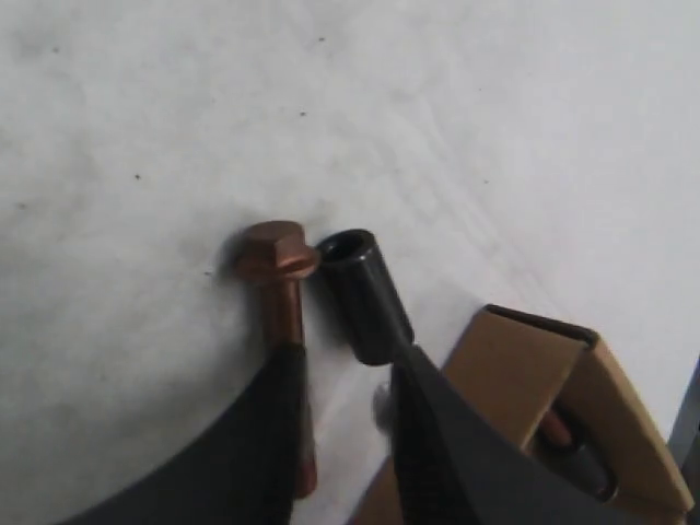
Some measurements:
Operator: From where this photo was taken, how far away is the spot at pixel (x=51, y=106), in metres? A rough figure will do.
Robot: 0.10 m.
Operator: Please identify which of the spot at pixel (x=236, y=395) and the spot at pixel (x=23, y=92) is nearest the camera.
Robot: The spot at pixel (x=23, y=92).
Operator: how far the spot at pixel (x=562, y=88) from the spot at pixel (x=156, y=107)
Use metres. A rough figure will do.
Robot: 0.15 m.
Operator: In this picture, how far from the camera is the spot at pixel (x=156, y=107), in metres? A rough figure will do.
Robot: 0.11 m.
